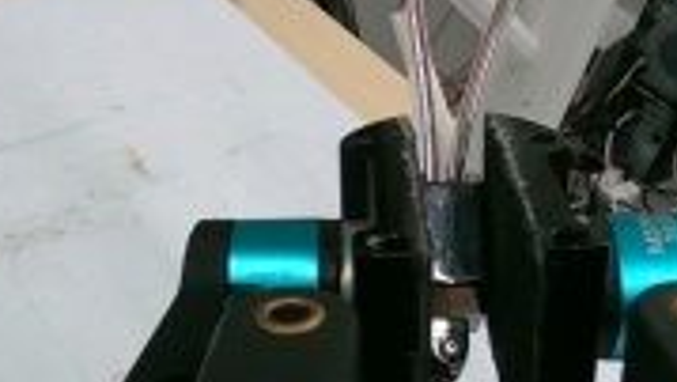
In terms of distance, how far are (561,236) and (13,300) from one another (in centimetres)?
29.8

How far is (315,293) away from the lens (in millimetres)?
80

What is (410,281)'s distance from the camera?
0.09 metres

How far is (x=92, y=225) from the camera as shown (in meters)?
0.38

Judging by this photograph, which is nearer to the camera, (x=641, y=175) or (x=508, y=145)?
(x=508, y=145)

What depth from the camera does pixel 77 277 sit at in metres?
0.35

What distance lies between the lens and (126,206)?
0.39 m

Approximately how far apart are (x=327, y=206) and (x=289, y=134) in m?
0.06

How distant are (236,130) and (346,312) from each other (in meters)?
0.38

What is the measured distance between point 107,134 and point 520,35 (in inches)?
11.40

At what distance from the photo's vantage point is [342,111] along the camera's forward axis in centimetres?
47.7

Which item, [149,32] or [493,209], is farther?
[149,32]

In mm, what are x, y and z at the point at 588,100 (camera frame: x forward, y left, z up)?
(1610, -495, 179)

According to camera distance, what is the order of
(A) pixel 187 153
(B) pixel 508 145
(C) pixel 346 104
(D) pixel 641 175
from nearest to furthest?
(B) pixel 508 145 → (A) pixel 187 153 → (C) pixel 346 104 → (D) pixel 641 175

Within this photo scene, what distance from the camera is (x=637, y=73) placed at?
152.2 cm

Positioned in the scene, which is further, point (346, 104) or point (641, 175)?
point (641, 175)

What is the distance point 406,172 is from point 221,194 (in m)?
0.31

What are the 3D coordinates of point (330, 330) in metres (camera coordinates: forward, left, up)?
(0.074, 0.001, -0.013)

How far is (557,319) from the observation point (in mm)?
87

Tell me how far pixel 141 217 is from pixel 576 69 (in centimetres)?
24.9

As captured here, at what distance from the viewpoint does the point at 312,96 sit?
482 mm

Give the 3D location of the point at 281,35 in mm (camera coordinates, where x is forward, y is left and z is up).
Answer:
(554, 36, 102)

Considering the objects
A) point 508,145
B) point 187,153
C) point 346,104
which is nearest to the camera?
point 508,145
